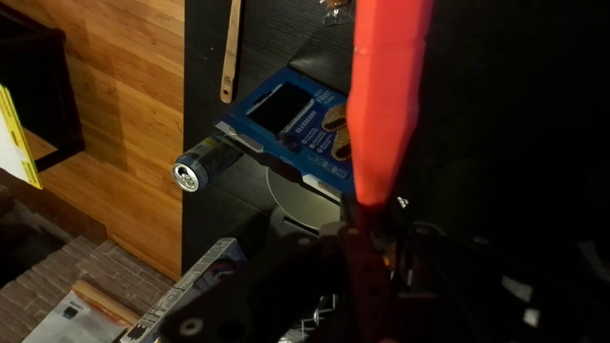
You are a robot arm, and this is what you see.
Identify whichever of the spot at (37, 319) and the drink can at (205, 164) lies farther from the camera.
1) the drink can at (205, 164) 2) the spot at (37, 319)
2

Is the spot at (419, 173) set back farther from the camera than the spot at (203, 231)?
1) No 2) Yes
1

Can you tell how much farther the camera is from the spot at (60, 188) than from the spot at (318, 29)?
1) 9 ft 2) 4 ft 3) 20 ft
1

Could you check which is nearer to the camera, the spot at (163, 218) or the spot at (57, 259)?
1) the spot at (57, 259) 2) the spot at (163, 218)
2

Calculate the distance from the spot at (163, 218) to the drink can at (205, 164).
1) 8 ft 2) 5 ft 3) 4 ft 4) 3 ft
1

